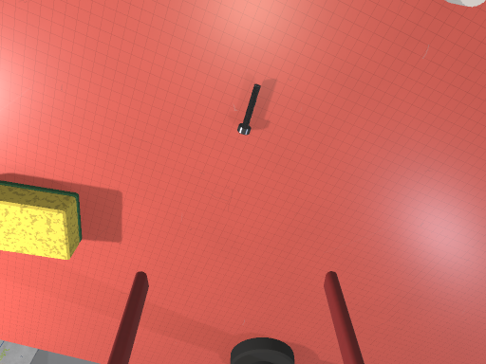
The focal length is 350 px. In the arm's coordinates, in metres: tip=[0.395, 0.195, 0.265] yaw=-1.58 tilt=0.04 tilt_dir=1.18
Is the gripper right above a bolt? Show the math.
Bolt: pixel (245, 125)
Where the gripper would land: (245, 100)
Gap right in the picture ~ 0.001 m
Gap up in the picture ~ -0.020 m
Picture right, in the arm's axes = (cos(yaw), sin(yaw)) = (cos(-1.58), sin(-1.58)) = (-0.009, -1.000)
Picture up, in the arm's axes = (-sin(yaw), cos(yaw)) = (1.000, -0.009)
Move = gap right * picture right + gap up * picture up = 0.001 * (-0.009, -1.000) + (-0.020) * (1.000, -0.009) = (-0.020, -0.001) m
Target = tip + move = (0.395, 0.195) + (-0.020, -0.001) = (0.375, 0.194) m
Length of the move = sqrt((-0.020)**2 + (-0.001)**2) = 0.02002 m
Lined up (within 0.02 m)? 0.02002 >= 0.02, so no
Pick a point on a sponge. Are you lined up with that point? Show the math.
Sponge: pixel (39, 220)
Where the gripper would land: (245, 100)
Gap right in the picture ~ -0.192 m
Gap up in the picture ~ -0.109 m
Picture right, in the arm's axes = (cos(yaw), sin(yaw)) = (cos(-1.58), sin(-1.58)) = (-0.009, -1.000)
Picture up, in the arm's axes = (-sin(yaw), cos(yaw)) = (1.000, -0.009)
Move = gap right * picture right + gap up * picture up = -0.192 * (-0.009, -1.000) + (-0.109) * (1.000, -0.009) = (-0.107, 0.193) m
Target = tip + move = (0.395, 0.195) + (-0.107, 0.193) = (0.288, 0.388) m
Length of the move = sqrt((-0.107)**2 + 0.193**2) = 0.221 m
Lined up (within 0.02 m)? 0.221 >= 0.02, so no
